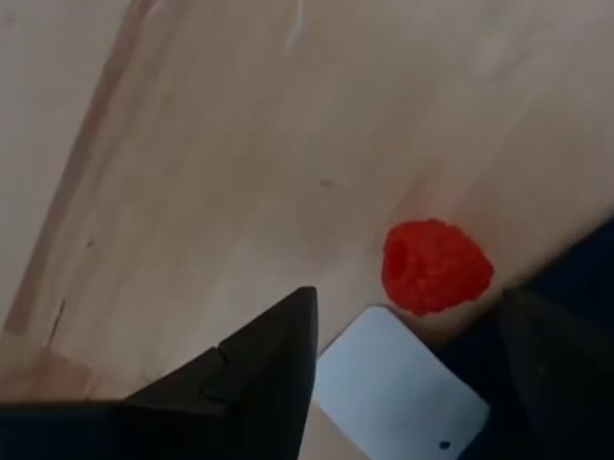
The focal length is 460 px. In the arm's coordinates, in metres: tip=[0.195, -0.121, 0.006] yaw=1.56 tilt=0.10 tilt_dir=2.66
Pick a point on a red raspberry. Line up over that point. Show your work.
Red raspberry: pixel (437, 269)
Spot straight below the gripper: (406, 297)
Gap right in the picture ≈ 0.008 m
Gap up in the picture ≈ 0.007 m
Picture right, in the arm's axes = (cos(yaw), sin(yaw)) = (cos(1.56), sin(1.56)) = (0.011, 1.000)
Picture up, in the arm's axes = (-sin(yaw), cos(yaw)) = (-1.000, 0.011)
Move = gap right * picture right + gap up * picture up = 0.008 * (0.011, 1.000) + 0.007 * (-1.000, 0.011) = (-0.007, 0.008) m
Goal = tip + move = (0.195, -0.121) + (-0.007, 0.008) = (0.188, -0.113) m
Distance to move = sqrt((-0.007)^2 + 0.008^2) = 0.011 m
Lined up already (within 0.02 m)? 0.011 < 0.02, so yes
